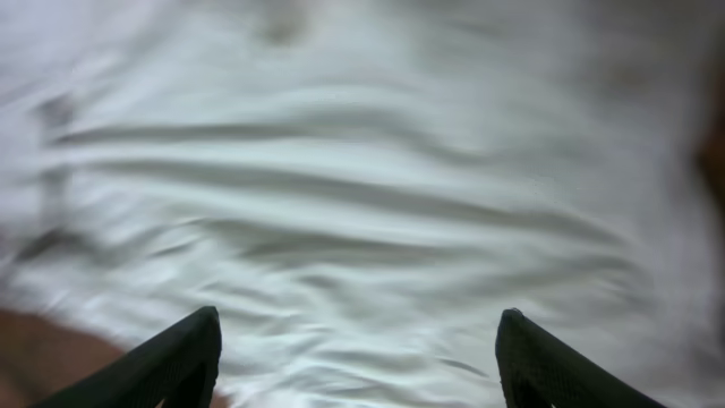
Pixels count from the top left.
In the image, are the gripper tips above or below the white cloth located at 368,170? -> Below.
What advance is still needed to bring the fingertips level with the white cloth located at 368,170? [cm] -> 10.4 cm.
